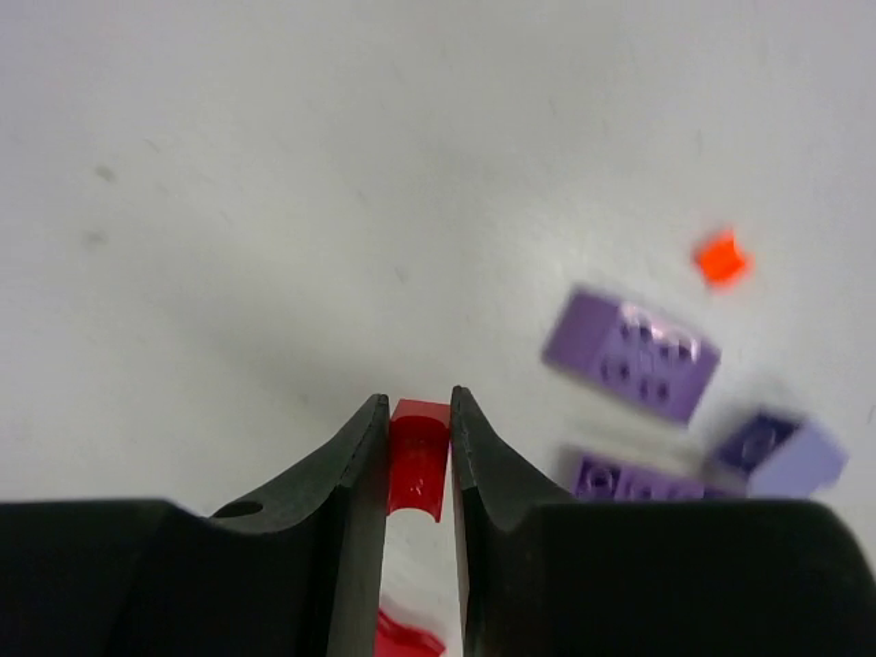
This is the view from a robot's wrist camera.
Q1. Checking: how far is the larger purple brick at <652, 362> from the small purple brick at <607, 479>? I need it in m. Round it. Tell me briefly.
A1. Around 0.05 meters, point to point.

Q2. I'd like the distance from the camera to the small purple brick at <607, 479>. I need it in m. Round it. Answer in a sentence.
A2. It's about 0.20 meters away.

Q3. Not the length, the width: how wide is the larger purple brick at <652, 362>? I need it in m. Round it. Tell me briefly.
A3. About 0.03 meters, judging by the image.

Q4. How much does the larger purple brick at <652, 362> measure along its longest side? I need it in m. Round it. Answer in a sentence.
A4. I'd say 0.06 meters.

